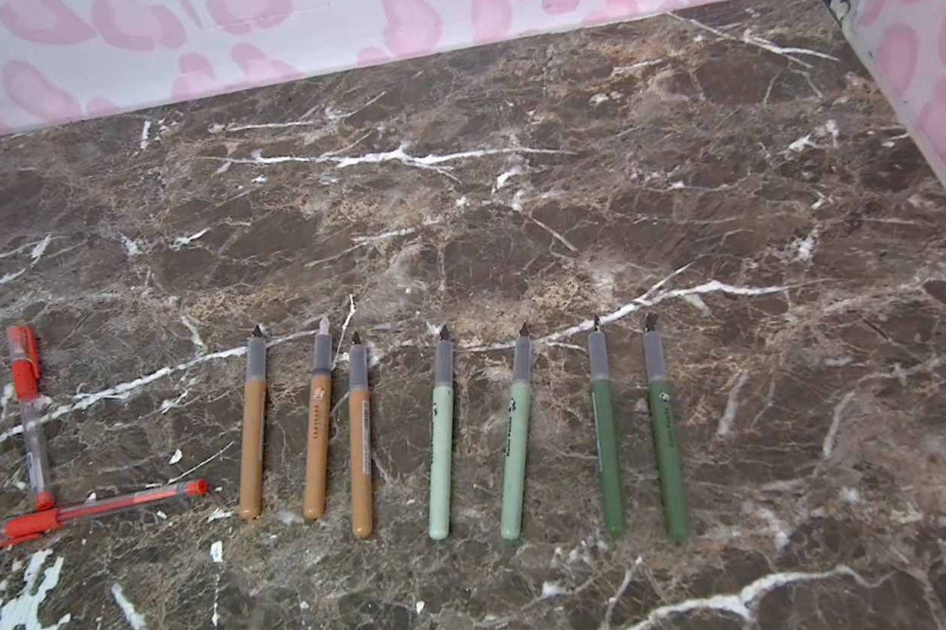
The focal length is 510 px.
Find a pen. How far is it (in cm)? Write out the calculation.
Location: (440, 462)
Edge pixels: (439, 540), (445, 327)
Size in the image = √((445 − 439)² + (540 − 327)²) = 213 px
True size ≈ 12.2 cm
Depth = focal length × true size ÷ size in the image = 510 × 12.2 ÷ 213 = 29.2 cm
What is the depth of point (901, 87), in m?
0.438
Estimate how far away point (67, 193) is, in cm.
44.6
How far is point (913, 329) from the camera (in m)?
0.300
